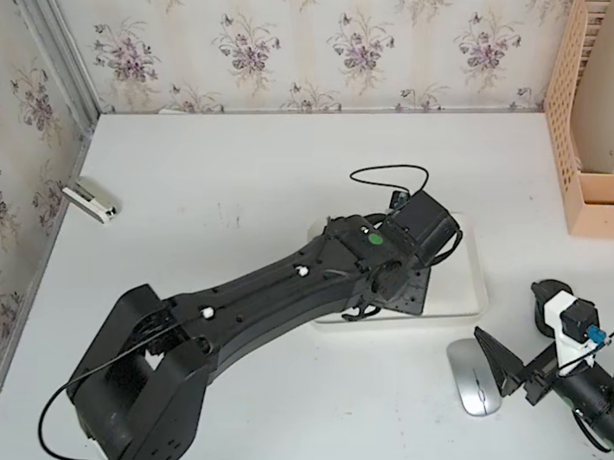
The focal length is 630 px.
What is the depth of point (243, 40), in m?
1.158
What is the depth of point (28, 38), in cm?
107.1
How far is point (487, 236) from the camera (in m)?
1.042
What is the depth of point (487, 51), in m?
1.182
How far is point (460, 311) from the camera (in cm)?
95.2
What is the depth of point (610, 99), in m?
1.062
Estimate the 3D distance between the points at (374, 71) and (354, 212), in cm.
29.1
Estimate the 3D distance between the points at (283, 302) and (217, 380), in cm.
8.0
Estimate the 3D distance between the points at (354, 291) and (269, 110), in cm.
74.1
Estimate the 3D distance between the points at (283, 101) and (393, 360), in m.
0.568
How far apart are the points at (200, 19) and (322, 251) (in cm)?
69.2
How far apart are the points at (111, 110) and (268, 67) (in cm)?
33.7
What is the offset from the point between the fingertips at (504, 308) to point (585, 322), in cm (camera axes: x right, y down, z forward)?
5.4, -1.5, -13.2
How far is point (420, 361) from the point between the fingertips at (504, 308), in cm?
20.1
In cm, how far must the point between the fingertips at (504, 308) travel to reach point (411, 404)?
21.7
